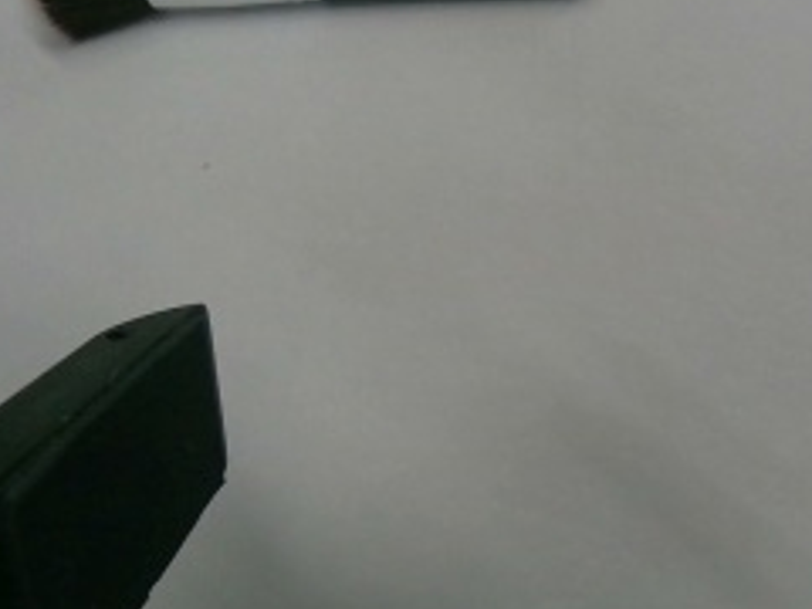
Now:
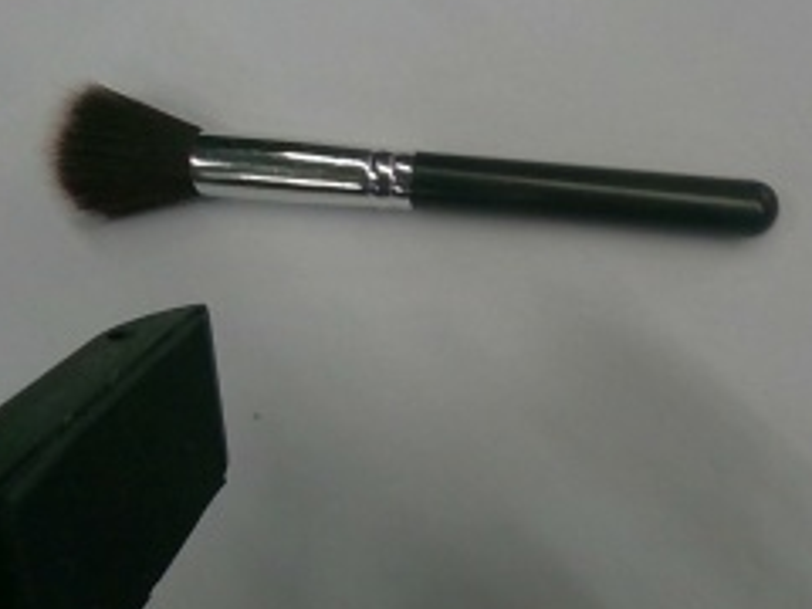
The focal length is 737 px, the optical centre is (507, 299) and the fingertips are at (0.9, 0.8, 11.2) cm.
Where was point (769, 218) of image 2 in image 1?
out of view
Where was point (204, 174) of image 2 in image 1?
out of view
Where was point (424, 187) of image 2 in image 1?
out of view
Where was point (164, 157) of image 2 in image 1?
out of view
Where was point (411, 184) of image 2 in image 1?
out of view
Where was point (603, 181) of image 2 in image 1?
out of view
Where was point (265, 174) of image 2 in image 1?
out of view
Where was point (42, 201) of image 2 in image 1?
[25, 29]
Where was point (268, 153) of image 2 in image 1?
out of view
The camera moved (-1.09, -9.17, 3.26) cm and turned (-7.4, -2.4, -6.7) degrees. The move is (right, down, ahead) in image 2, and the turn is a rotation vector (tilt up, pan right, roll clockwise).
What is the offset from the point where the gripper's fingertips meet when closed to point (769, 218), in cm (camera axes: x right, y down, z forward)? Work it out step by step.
Match in image 1: out of view, so can't triangulate
Depth by eye: about 14.6 cm
Right of the camera = (x - centre x) * depth / focal length = (769 - 507) * 14.6 / 737 = 5.2 cm
Down from the camera = (y - centre y) * depth / focal length = (218 - 299) * 14.6 / 737 = -1.6 cm
From the fingertips = (right, down, depth) - fingertips = (5.2, -1.6, 14.6) - (0.9, 0.8, 11.2) = (4.3, -2.4, 3.4) cm
Would the fingertips close on that exact spot? no
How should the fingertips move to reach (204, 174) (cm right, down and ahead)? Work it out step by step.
Match in image 1: out of view, so can't triangulate
Depth by eye: about 15.4 cm
Right of the camera = (x - centre x) * depth / focal length = (204 - 507) * 15.4 / 737 = -6.3 cm
Down from the camera = (y - centre y) * depth / focal length = (174 - 299) * 15.4 / 737 = -2.6 cm
From the fingertips = (right, down, depth) - fingertips = (-6.3, -2.6, 15.4) - (0.9, 0.8, 11.2) = (-7.2, -3.4, 4.2) cm
Would the fingertips close on that exact spot? no
